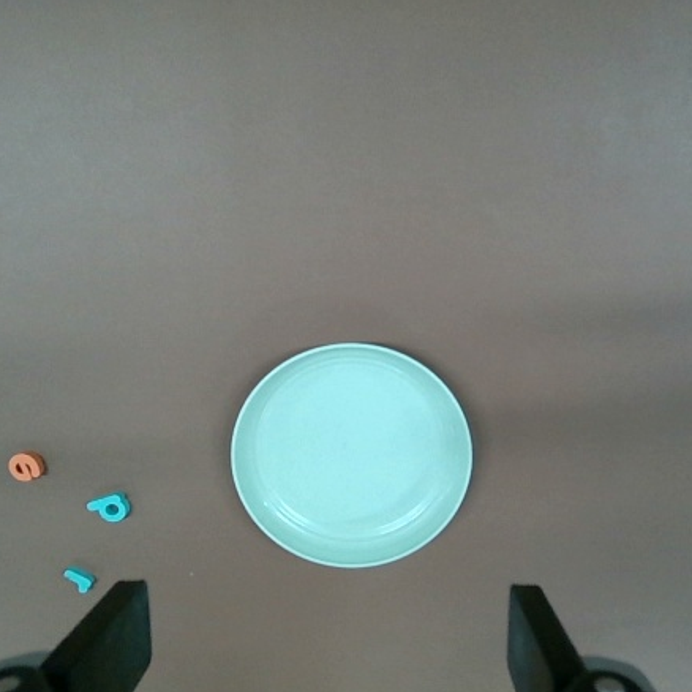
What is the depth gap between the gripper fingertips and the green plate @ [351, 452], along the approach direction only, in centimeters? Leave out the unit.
36

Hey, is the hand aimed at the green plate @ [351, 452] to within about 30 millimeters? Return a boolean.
False

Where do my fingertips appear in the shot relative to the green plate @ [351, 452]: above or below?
Below

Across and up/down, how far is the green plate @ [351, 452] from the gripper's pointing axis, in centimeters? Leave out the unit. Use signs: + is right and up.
-1, -5

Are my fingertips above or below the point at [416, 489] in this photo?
Below

